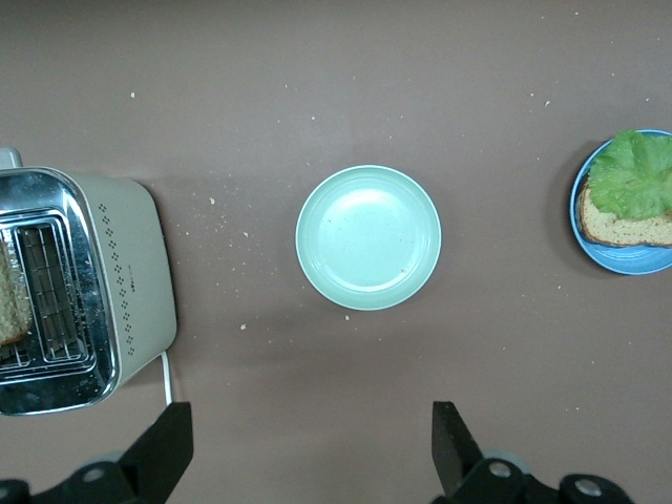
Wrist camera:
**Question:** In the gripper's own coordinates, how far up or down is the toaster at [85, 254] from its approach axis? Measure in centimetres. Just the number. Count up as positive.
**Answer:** 4.3

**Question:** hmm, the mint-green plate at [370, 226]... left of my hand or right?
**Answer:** right

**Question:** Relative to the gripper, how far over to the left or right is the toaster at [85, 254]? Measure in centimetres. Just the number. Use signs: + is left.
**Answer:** 23.9

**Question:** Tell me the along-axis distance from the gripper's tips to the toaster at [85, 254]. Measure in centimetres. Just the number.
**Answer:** 23.7

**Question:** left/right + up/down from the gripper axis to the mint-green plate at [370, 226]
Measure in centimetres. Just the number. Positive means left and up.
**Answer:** -5.3, 6.8

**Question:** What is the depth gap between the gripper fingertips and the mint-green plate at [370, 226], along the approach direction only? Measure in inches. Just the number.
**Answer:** 16.4

